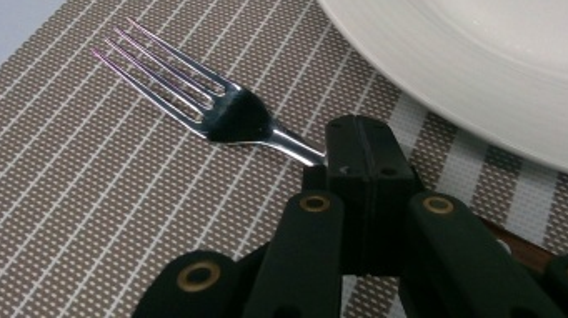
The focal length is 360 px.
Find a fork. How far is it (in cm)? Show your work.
Position in the image: (234, 120)
Edge pixels: (194, 130), (225, 79)
Apparent size = sqrt((225 - 194)^2 + (130 - 79)^2) = 60 px
True size: about 2.3 cm
Distance = focal length * true size / apparent size = 360 * 2.3 / 60 = 13.8 cm
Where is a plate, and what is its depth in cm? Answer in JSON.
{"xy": [505, 12], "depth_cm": 14.0}
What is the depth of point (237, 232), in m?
0.115
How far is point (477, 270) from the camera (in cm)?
5.4
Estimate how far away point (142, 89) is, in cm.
13.9
